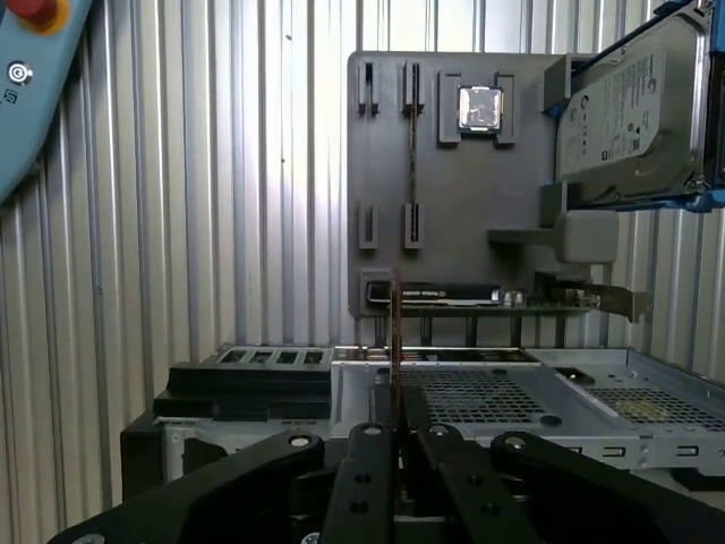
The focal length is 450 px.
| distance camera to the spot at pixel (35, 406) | 38 cm. |
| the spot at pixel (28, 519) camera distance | 39 cm. |
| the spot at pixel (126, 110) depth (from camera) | 36 cm. |
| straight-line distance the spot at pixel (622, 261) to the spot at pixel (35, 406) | 52 cm. |
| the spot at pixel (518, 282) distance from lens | 38 cm. |
